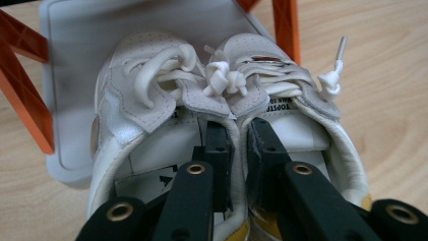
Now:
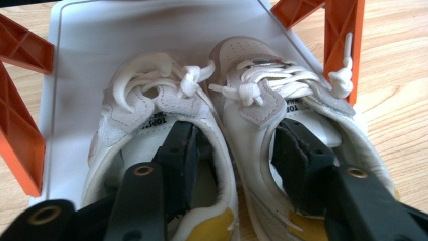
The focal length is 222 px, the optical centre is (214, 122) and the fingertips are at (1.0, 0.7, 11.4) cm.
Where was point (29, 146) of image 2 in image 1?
[40, 118]
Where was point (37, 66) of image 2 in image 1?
[37, 56]
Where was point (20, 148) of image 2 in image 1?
[35, 118]
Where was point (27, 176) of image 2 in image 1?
[44, 138]
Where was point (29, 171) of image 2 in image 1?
[44, 135]
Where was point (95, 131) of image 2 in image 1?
[93, 111]
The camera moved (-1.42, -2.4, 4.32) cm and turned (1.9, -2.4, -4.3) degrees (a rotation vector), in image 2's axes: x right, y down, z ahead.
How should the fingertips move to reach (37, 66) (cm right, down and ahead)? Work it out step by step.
In image 1: (37, 56)
Lens distortion: small
Corrected for the turn = (37, 56) rotated by (-1.9, 2.4, 4.3) degrees = (58, 54)
Shift in x = 58 - 37 = 21 px
Pixels from centre = 58 - 214 = -156 px
Depth = (focal length * move right - pixels from centre * move ahead) / shift = (222 * (-1.42) - (-156) * 4.32) / 21 = (-315.24 - (-673.92)) / 21 = 358.68 / 21 = 17.1 cm
Right of the camera ~ -13.9 cm
Down from the camera ~ -4.4 cm
From the fingertips = (right, down, depth) - fingertips = (-13.9, -4.4, 17.1) - (1.0, 0.7, 11.4) = (-14.9, -5.1, 5.7) cm
Between the fingers? no
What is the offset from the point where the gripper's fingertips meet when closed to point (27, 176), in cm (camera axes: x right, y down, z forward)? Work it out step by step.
In image 1: (44, 138)
Lens distortion: small
Corrected for the turn = (44, 138) rotated by (-1.9, 2.4, 4.3) degrees = (57, 133)
Shift in y = 133 - 176 = -43 px
Pixels from centre = 133 - 122 = 11 px
Depth = (focal length * move down - pixels from centre * move ahead) / shift = (222 * (-2.4) - 11 * 4.32) / (-43) = (-532.8 - 47.52) / (-43) = -580.32 / (-43) = 13.5 cm
Right of the camera = (x - centre x) * depth / focal length = (27 - 214) * 13.5 / 222 = -11.4 cm
Down from the camera = (y - centre y) * depth / focal length = (176 - 122) * 13.5 / 222 = 3.3 cm
From the fingertips = (right, down, depth) - fingertips = (-11.4, 3.3, 13.5) - (1.0, 0.7, 11.4) = (-12.4, 2.6, 2.1) cm
Between the fingers? no
